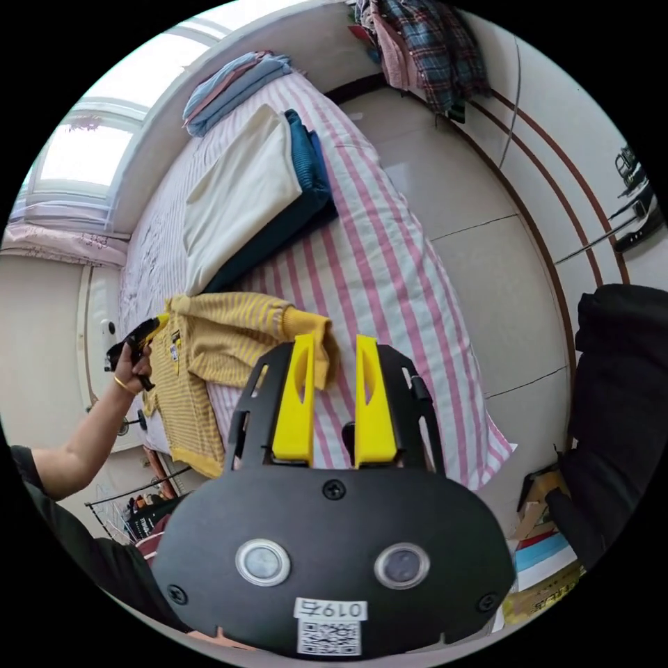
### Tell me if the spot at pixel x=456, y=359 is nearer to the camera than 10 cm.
Nope

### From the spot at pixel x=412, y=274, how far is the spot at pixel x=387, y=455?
roughly 276 mm

